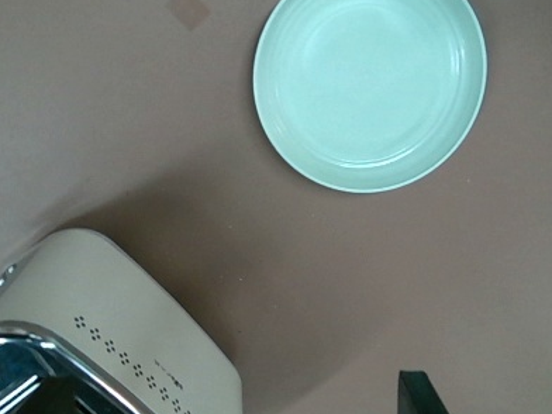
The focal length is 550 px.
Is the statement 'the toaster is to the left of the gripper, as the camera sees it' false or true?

True.

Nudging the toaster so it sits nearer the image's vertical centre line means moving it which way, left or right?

Right.

